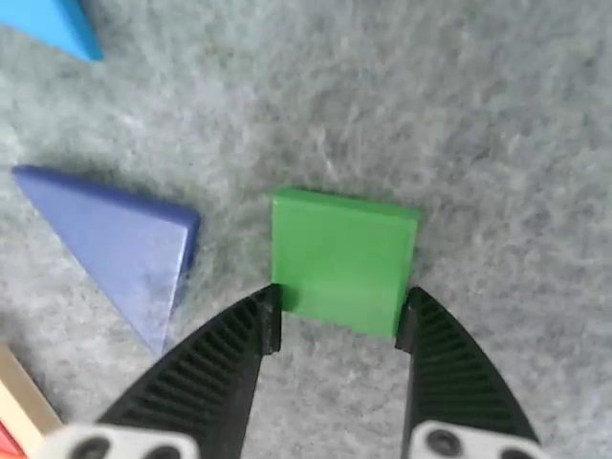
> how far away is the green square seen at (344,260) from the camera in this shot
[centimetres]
10.7 centimetres
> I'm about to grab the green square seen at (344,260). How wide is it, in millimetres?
35 millimetres
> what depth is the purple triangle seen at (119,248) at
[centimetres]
11.4 centimetres
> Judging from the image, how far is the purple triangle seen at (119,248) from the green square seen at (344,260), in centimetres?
5.9 centimetres
